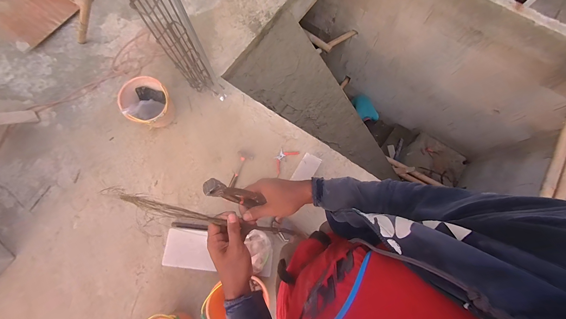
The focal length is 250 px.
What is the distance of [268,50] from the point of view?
2024mm

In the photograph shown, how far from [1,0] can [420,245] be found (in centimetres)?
290.9

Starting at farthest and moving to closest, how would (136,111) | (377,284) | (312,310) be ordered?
(136,111), (312,310), (377,284)

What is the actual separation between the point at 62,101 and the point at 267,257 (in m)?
1.88

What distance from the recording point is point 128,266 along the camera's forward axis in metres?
1.52

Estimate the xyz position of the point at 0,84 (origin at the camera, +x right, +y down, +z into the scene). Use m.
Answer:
(-2.194, -0.580, 1.912)

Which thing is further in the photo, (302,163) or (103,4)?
(103,4)

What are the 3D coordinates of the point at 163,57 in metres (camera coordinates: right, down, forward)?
(-0.914, -0.777, 1.887)

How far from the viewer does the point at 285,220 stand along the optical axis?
1.49m

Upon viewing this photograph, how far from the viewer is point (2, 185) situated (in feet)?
5.43

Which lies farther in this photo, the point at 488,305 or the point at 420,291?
the point at 420,291

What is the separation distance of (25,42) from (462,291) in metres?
2.85

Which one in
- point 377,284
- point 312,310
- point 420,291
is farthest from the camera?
point 312,310

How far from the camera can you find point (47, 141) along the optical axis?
5.768 feet

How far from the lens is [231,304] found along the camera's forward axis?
17.17 inches

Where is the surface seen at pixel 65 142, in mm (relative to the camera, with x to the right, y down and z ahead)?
(-1528, -120, 1732)

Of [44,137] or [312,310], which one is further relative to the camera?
[44,137]

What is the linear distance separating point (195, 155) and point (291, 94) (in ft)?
3.55

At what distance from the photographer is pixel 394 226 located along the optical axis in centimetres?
31.6

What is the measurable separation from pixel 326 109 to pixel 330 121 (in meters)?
0.16

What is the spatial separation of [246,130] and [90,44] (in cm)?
146.4

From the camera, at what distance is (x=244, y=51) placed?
1876 mm

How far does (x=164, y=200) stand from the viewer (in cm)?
157.7
